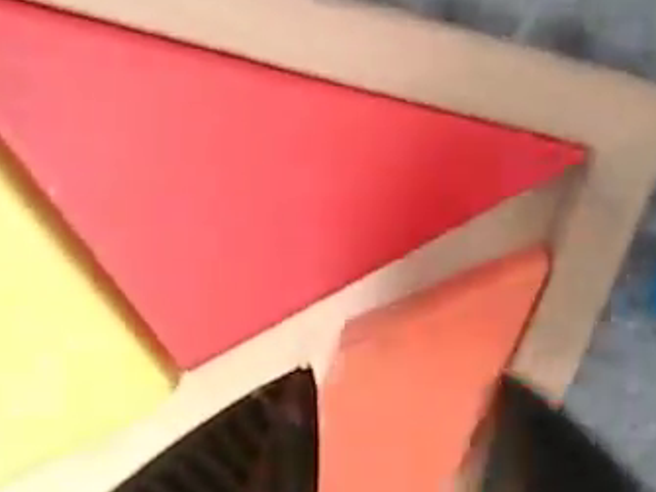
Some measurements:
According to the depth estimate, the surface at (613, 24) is 12.1 cm from the camera.
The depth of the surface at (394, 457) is 14.6 cm.
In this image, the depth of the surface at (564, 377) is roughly 13.6 cm.
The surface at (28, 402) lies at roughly 14.4 cm from the camera.
